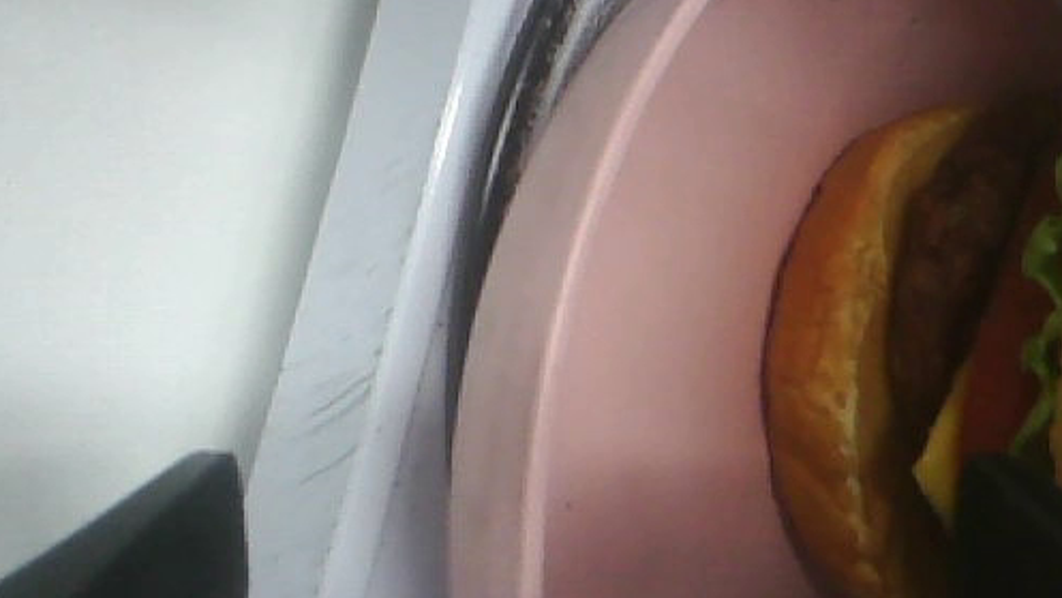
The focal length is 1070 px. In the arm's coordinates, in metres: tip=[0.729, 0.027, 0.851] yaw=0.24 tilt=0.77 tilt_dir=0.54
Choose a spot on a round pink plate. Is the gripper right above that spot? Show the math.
Round pink plate: at (647, 416)
Spot straight below the gripper: (507, 481)
Offset right in the picture ≈ 0.059 m
Offset up in the picture ≈ -0.012 m (as if seen from straight overhead; perspective puts the point's pixel above the landing spot)
Picture right, in the arm's axes = (cos(yaw), sin(yaw)) = (cos(0.24), sin(0.24)) = (0.971, 0.238)
Picture up, in the arm's axes = (-sin(yaw), cos(yaw)) = (-0.238, 0.971)
Move = offset right · picture right + offset up · picture up = 0.059 · (0.971, 0.238) + (-0.012) · (-0.238, 0.971) = (0.060, 0.002) m
New position = tip + move = (0.729, 0.027) + (0.060, 0.002) = (0.789, 0.029) m
Distance to move = √(0.060² + 0.002²) = 0.060 m
Lined up (within 0.02 m)? 0.060 ≥ 0.02, so no
